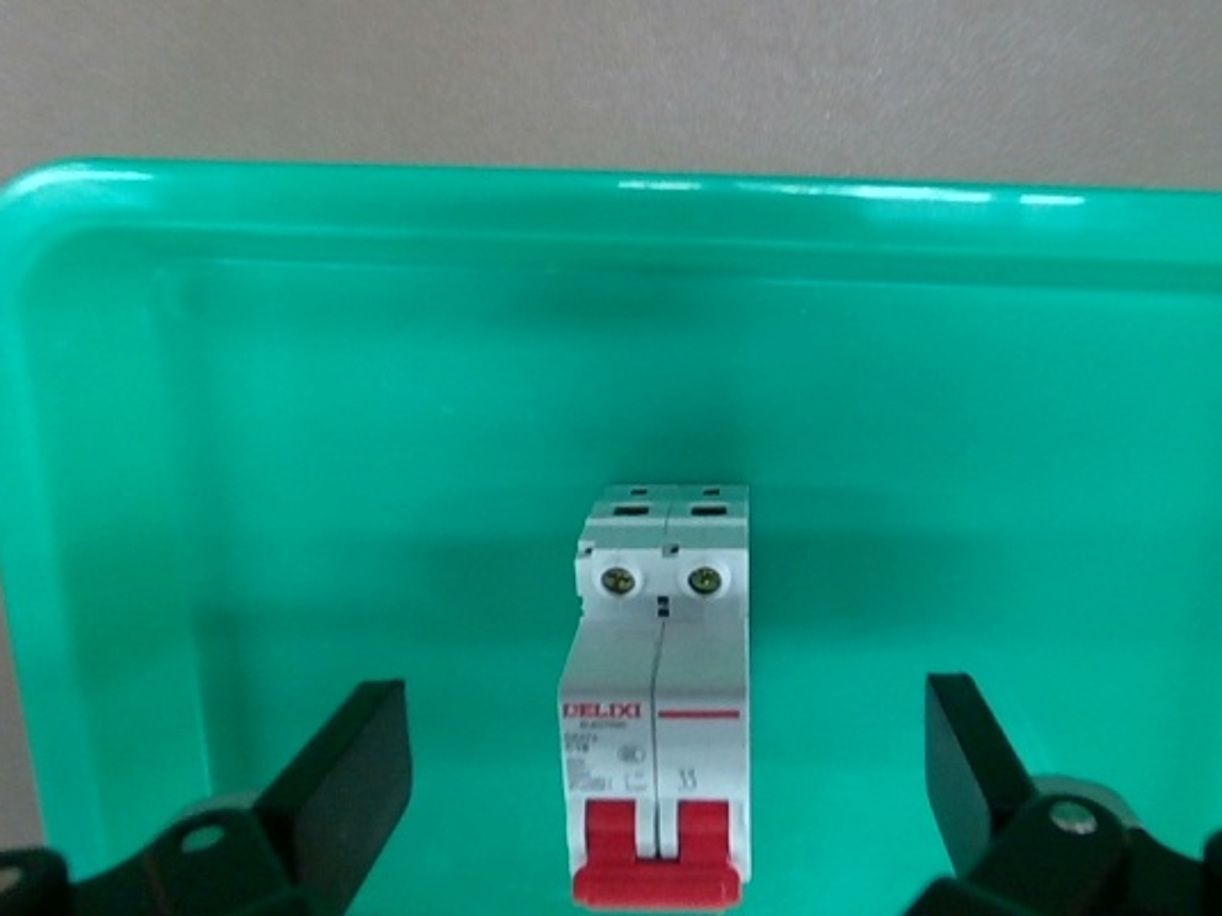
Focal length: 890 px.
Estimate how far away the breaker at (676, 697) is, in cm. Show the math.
Physical span ≈ 3.5 cm
Opposite edges: (560, 697), (748, 697)
Apparent span = 748 − 560 = 188 px
Depth = focal length × physical span / apparent span = 890 × 3.5 / 188 = 16.6 cm
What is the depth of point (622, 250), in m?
0.199
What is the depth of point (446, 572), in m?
0.229
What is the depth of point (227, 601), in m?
0.231
